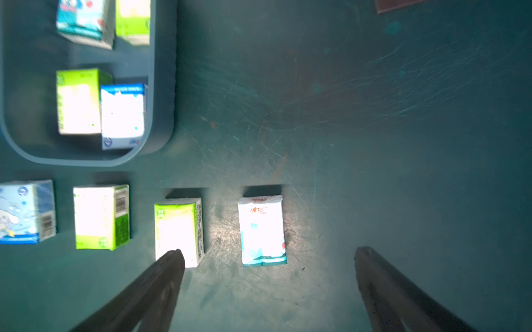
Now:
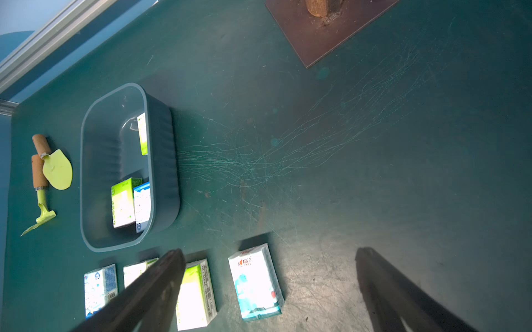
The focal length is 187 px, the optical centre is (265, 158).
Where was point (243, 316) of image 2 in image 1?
[245, 262]
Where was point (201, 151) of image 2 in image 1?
[216, 66]
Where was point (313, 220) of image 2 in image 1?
[335, 184]
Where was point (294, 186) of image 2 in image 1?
[325, 144]
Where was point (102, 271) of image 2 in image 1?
[32, 187]
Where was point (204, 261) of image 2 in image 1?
[199, 200]
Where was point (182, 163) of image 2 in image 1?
[183, 74]
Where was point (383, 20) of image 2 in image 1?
out of view
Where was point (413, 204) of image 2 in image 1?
[428, 189]
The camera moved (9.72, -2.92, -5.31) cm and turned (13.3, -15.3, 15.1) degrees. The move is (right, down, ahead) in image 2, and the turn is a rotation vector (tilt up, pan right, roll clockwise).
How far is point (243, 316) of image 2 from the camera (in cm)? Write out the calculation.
Same point in image 1: (245, 262)
Lens distortion: small, but non-square pixels can throw off triangulation
Depth by eye ≈ 24.1 cm
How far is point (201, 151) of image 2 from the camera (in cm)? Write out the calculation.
Same point in image 1: (216, 66)
Lens distortion: small, but non-square pixels can throw off triangulation
Depth by eye ≈ 32.8 cm
